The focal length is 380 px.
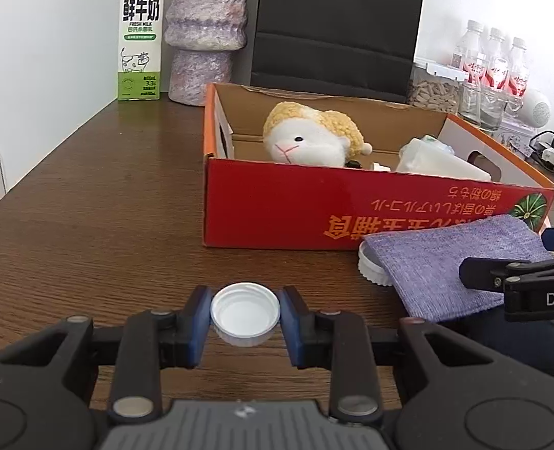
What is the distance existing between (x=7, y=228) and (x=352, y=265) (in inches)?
10.69

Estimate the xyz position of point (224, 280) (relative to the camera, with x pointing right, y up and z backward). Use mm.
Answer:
(-34, -36, -247)

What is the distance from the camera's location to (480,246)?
24.5 cm

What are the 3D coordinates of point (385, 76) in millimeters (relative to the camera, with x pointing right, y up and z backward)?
(175, 231, -555)

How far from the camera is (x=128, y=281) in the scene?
0.758 feet

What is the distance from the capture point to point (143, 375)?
6.9cm

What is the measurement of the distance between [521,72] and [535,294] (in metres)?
0.680

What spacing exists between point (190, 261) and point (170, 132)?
26.0 centimetres

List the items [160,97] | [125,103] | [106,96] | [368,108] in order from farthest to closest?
[106,96], [160,97], [125,103], [368,108]

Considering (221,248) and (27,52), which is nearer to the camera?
(221,248)

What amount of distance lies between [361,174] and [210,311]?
160 millimetres

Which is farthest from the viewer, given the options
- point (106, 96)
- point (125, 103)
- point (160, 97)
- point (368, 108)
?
point (106, 96)

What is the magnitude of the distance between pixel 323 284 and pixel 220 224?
81 mm

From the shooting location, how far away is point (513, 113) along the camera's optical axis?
2.142ft

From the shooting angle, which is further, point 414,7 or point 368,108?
point 414,7

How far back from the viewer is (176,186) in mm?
344

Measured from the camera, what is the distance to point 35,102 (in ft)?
2.123

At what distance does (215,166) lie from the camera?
0.769 ft

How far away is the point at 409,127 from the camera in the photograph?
480 mm

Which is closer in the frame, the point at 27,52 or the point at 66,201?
the point at 66,201

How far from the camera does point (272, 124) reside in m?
0.345

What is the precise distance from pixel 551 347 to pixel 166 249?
268 millimetres

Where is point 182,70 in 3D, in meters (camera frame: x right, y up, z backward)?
(-0.146, 0.240, -0.552)
